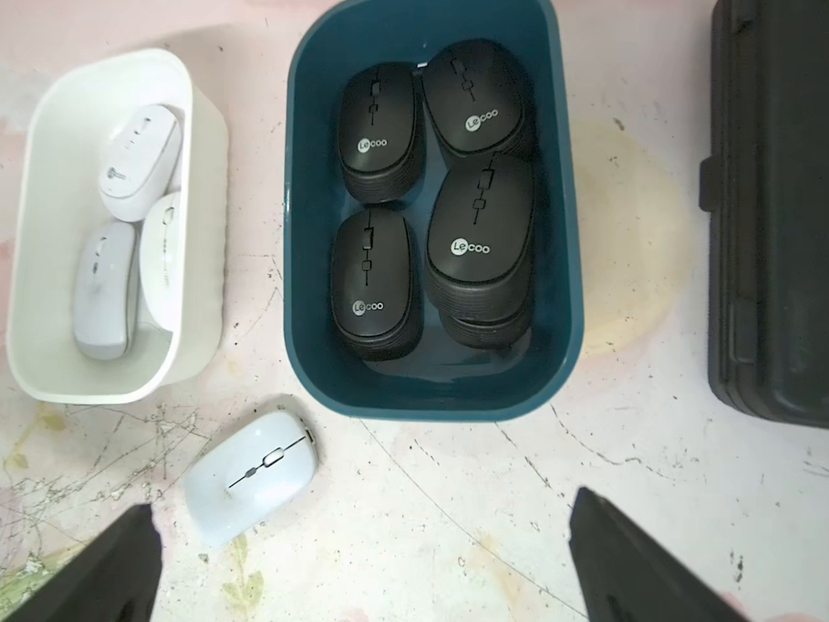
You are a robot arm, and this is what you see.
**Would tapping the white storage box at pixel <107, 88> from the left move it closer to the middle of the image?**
Yes.

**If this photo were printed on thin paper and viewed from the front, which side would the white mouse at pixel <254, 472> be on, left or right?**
Left.

